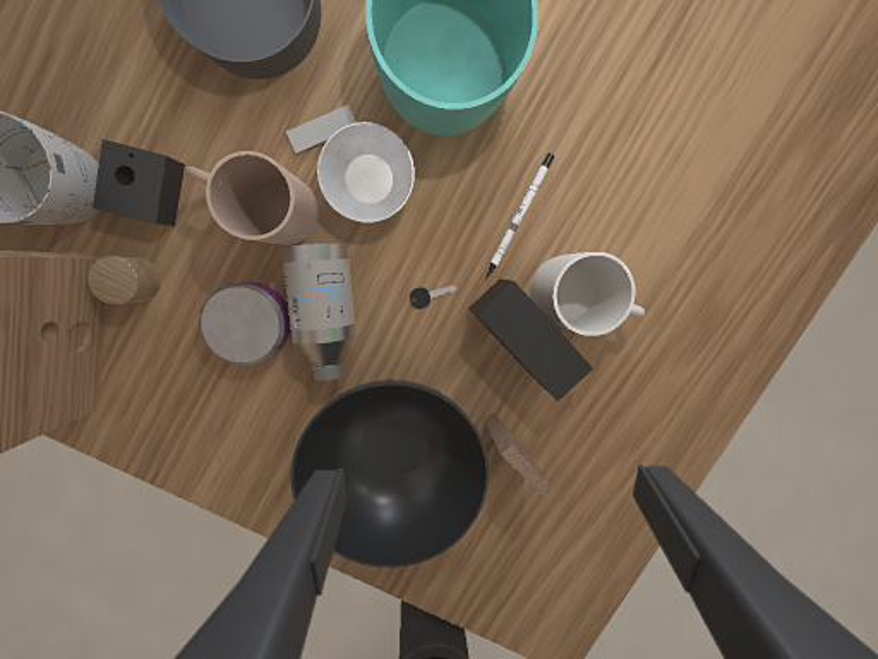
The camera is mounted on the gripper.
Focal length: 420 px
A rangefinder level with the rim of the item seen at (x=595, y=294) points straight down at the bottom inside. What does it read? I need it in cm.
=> 8
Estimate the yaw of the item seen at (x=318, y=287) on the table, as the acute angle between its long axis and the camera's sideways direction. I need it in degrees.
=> 86
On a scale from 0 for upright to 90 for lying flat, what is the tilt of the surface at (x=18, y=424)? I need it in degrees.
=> 0
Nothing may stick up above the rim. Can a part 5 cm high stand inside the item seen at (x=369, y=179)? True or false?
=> False
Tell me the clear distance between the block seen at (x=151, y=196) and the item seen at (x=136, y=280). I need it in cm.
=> 4
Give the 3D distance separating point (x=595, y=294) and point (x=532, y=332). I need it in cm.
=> 12
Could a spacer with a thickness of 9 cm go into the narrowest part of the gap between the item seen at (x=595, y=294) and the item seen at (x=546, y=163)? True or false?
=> False
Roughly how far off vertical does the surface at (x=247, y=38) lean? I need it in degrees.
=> 90
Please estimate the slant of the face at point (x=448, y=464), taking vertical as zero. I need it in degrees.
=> 46
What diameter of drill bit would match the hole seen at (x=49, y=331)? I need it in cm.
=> 2
